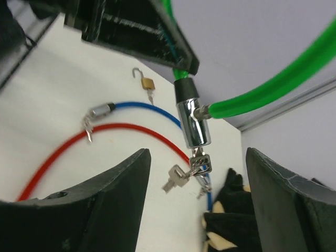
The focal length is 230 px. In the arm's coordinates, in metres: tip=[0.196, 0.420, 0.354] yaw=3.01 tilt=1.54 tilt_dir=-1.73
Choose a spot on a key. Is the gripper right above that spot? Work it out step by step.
Key: at (199, 160)
Where the gripper would land: (37, 231)
Error right in the image ≈ 0.025 m
Error up in the image ≈ 0.013 m
Image right, in the arm's axes = (cos(yaw), sin(yaw)) = (cos(3.01), sin(3.01)) = (-0.991, 0.131)
Image up, in the arm's axes = (-sin(yaw), cos(yaw)) = (-0.131, -0.991)
Move = error right × image right + error up × image up = 0.025 × (-0.991, 0.131) + 0.013 × (-0.131, -0.991) = (-0.026, -0.010) m
New position = tip + move = (0.196, 0.420) + (-0.026, -0.010) = (0.170, 0.410) m
Length of the move = √((-0.026)² + (-0.010)²) = 0.028 m
Lined up (within 0.02 m)? 0.028 ≥ 0.02, so no
